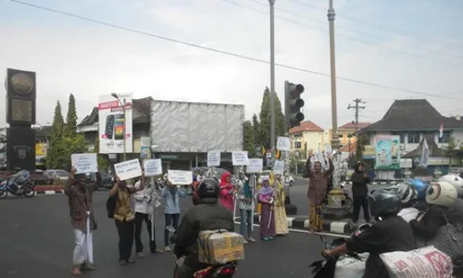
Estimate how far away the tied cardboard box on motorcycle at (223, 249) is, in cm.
412.1
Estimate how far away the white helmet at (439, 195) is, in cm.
465.6
